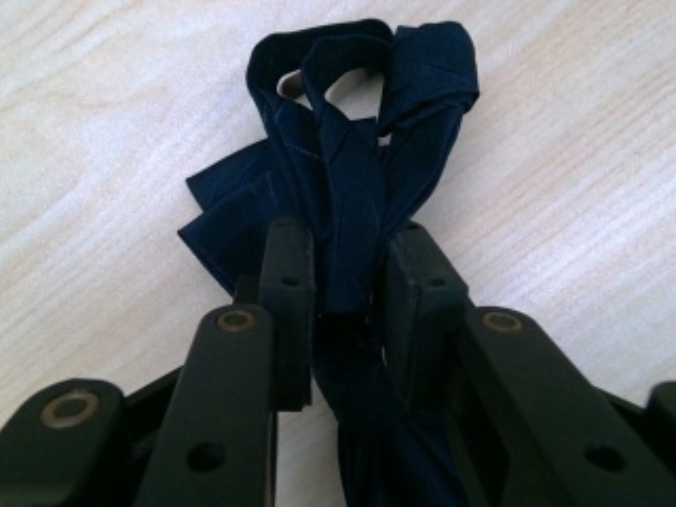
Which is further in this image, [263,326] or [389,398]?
[389,398]

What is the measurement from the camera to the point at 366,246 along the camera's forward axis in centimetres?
9.6

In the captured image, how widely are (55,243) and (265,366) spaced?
85 mm

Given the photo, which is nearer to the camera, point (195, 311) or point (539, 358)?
point (539, 358)

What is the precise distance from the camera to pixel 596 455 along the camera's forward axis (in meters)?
0.05

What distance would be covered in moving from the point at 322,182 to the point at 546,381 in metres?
0.06

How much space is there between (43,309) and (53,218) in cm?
2.4

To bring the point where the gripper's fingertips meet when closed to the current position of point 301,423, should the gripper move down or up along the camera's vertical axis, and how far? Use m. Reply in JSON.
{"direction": "down", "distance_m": 0.039}

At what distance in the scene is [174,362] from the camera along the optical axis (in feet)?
0.38

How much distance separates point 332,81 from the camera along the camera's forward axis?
0.10 meters

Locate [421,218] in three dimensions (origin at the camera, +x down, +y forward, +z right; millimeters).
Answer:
(-8, 104, 18)

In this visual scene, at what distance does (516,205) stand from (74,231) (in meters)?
0.11

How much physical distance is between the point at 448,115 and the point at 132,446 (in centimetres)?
8.0

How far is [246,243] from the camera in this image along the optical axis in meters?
0.10

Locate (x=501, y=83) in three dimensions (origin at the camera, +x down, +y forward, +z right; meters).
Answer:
(-0.041, 0.113, 0.040)

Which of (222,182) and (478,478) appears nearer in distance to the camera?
(478,478)

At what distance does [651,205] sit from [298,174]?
84 millimetres

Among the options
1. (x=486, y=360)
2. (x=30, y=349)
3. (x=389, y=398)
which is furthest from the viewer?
(x=30, y=349)

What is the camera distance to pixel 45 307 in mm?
118

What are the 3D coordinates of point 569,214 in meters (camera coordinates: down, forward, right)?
(-0.009, 0.113, 0.055)

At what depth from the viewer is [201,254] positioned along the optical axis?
9.6cm

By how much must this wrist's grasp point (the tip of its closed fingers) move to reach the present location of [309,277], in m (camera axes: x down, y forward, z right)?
(0.002, -0.028, -0.009)

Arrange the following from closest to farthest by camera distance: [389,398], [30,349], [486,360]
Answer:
[486,360] → [389,398] → [30,349]

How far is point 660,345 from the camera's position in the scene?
0.370 ft

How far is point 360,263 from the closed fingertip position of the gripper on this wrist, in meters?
0.02

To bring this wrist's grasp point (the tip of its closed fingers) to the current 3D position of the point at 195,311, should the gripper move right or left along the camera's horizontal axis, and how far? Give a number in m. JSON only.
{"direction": "left", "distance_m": 0.040}

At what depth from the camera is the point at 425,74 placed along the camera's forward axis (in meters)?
0.09
